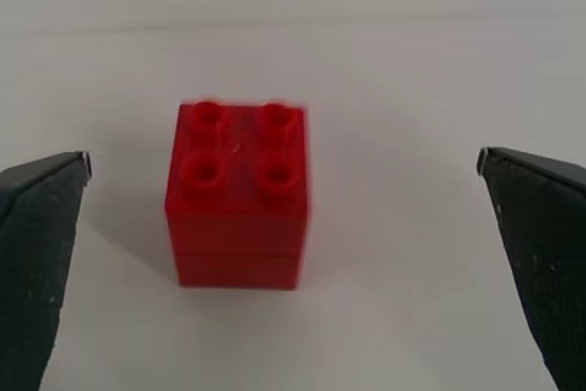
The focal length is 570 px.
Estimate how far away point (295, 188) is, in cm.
12.6
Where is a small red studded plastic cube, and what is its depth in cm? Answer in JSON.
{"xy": [239, 194], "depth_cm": 12.8}
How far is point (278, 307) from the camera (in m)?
0.150
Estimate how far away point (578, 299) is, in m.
0.074
